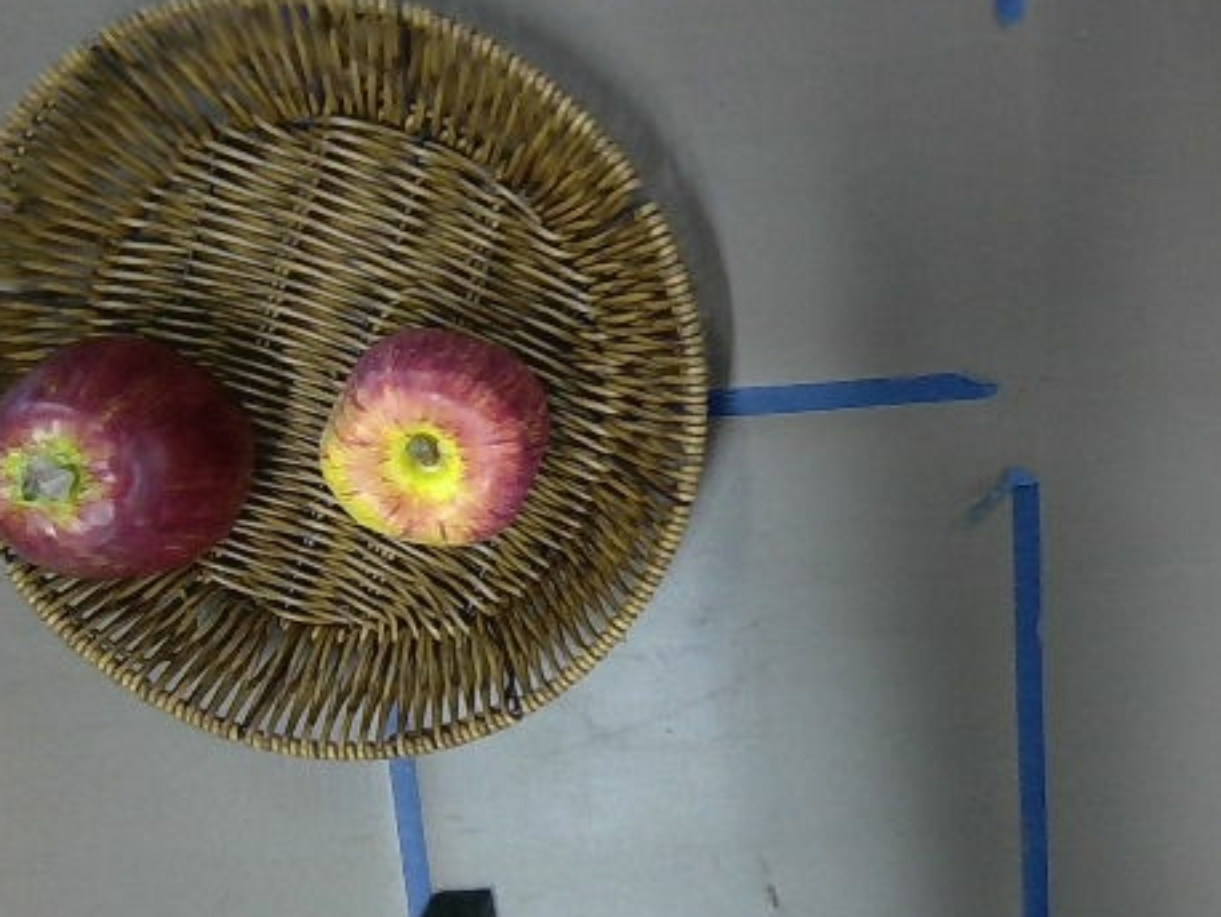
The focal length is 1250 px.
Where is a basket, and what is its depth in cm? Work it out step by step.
Pixel: (265, 179)
Edge pixels: (155, 701), (486, 38)
Size in the image = sqrt((486 - 155)**2 + (701 - 38)**2) = 741 px
Real size ~ 25.0 cm
Depth = focal length * real size / size in the image = 1250 * 25.0 / 741 = 42.2 cm
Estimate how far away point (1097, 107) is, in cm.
41.6
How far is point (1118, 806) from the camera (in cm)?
47.3
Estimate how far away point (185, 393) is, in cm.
39.4
